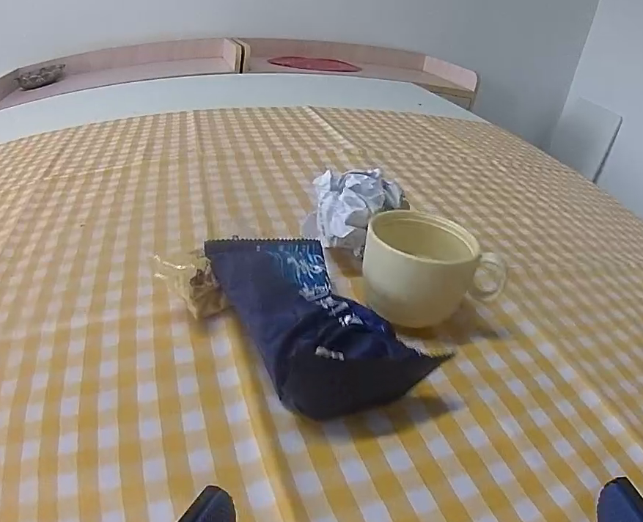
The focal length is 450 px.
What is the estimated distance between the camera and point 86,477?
163 mm

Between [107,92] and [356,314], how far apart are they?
0.93 meters

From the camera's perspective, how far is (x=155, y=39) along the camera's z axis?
1.43m

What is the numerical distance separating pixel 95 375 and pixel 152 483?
0.08m

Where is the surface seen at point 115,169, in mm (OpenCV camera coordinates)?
(-235, -111, 470)

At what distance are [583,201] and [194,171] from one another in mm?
510

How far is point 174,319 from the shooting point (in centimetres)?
25.9

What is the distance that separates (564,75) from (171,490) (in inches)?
104.00

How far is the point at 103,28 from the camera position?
1327 millimetres

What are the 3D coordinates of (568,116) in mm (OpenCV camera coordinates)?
(1294, -866, 2155)

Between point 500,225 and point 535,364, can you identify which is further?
point 500,225

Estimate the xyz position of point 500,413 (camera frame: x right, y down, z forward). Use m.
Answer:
(0.093, 0.078, 0.213)

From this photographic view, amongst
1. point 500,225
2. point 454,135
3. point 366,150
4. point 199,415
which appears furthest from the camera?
point 454,135

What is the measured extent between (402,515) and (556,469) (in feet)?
0.28

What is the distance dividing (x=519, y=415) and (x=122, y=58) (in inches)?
65.08

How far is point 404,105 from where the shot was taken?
916 millimetres

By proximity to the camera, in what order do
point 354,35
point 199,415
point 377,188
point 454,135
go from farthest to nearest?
point 354,35, point 454,135, point 377,188, point 199,415

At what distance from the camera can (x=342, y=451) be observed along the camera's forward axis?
0.19 metres

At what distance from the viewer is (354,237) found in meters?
0.30

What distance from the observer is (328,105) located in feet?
2.65

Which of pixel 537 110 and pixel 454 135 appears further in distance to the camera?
pixel 537 110

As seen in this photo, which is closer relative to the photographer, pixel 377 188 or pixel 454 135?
pixel 377 188

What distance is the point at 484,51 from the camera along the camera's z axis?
1.91m
